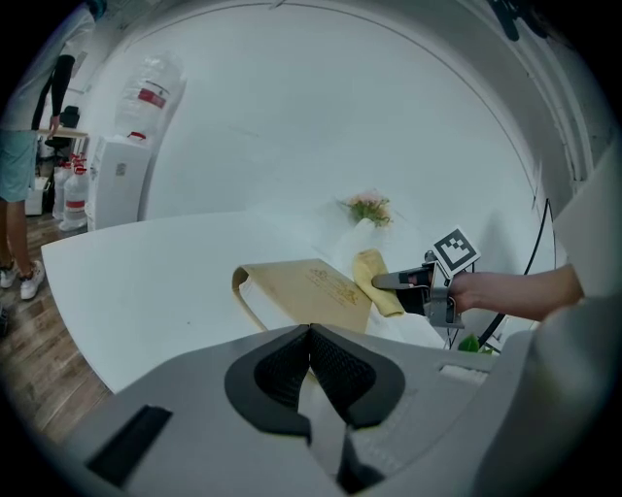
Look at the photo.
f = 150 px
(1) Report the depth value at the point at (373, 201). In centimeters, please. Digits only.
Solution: 45.3
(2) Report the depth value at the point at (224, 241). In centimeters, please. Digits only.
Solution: 29.2
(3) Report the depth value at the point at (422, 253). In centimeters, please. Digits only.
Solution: 60.6
